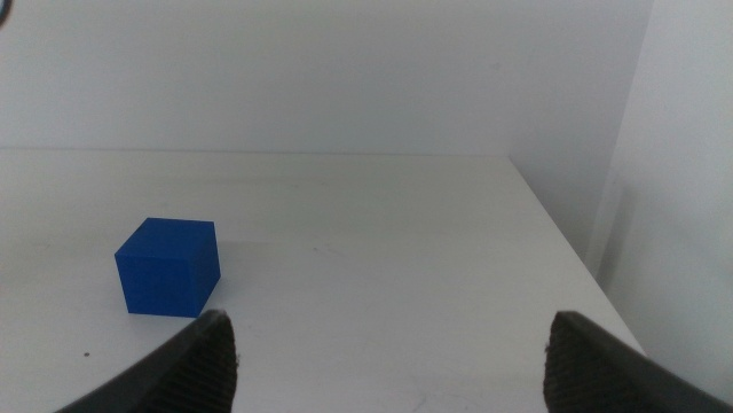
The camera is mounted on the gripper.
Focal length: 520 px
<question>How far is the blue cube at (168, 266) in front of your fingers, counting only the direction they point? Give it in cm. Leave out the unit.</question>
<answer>21.4</answer>
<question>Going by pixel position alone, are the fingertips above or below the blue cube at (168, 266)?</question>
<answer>below</answer>
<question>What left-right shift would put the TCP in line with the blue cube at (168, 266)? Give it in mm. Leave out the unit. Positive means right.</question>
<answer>-139</answer>
